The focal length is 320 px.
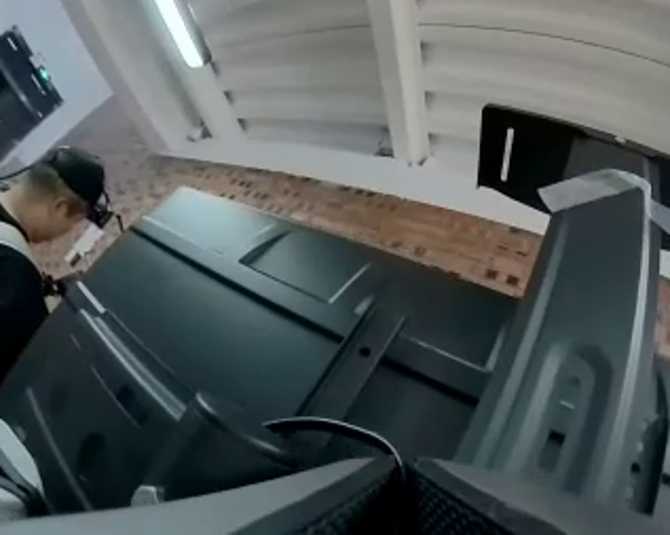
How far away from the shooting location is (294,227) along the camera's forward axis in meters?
0.403

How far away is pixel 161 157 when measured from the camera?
97.66 inches

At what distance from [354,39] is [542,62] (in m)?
0.811

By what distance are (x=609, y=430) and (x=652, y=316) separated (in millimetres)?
72

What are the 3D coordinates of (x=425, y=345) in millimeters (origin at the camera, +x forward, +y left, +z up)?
(243, -72, -63)

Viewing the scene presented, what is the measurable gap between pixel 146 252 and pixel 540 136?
0.486 meters

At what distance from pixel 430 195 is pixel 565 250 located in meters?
1.247

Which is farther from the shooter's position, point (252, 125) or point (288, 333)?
point (252, 125)

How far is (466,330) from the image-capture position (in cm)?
25.0

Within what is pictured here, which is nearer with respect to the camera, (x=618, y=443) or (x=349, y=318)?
(x=618, y=443)

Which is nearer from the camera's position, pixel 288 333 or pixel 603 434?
pixel 603 434

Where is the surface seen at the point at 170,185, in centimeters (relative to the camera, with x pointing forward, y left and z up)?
(207.6, 108.5, 54.6)

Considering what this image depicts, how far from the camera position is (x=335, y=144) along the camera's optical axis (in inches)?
75.16

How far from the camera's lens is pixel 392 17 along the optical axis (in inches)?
40.41

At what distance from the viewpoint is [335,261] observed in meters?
0.342

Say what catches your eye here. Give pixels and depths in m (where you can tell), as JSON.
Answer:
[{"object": "screen stand", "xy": [584, 324], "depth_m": 0.120}, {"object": "thin black cable", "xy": [324, 421]}]

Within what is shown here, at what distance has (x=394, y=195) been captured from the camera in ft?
4.510

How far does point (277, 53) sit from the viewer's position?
163.3 cm
